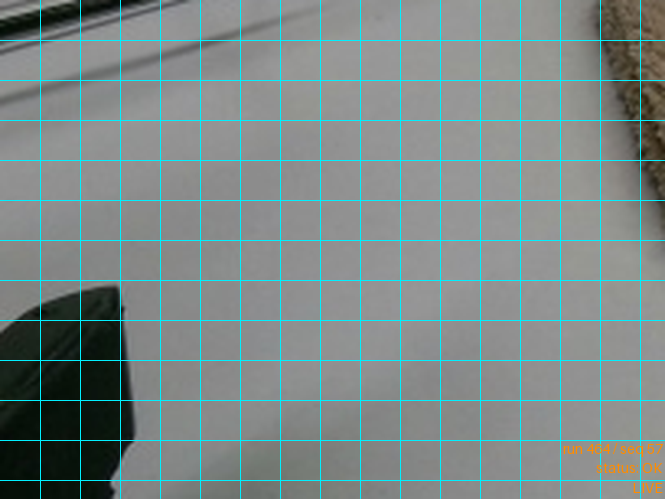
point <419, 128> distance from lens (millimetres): 202
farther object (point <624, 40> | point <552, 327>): point <624, 40>
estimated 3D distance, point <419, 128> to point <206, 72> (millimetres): 63
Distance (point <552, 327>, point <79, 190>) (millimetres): 118
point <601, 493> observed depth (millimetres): 140
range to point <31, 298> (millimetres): 153
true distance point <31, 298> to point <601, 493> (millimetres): 126
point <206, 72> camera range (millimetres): 206
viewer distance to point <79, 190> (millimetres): 174
